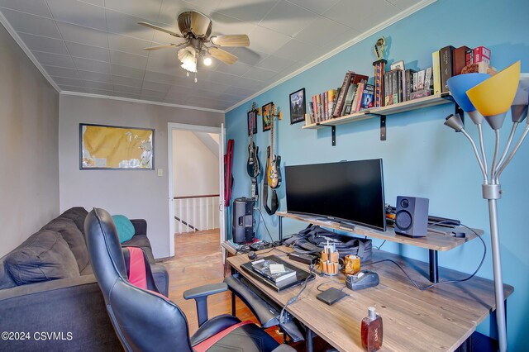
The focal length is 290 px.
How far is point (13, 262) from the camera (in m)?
1.592
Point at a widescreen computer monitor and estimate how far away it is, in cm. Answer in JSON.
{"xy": [339, 192], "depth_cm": 195.1}
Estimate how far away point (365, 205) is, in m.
1.750
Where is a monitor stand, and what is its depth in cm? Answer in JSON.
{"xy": [337, 221], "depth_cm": 195.9}
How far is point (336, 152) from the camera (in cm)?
245.6
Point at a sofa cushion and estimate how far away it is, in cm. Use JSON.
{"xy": [42, 259], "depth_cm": 166.4}
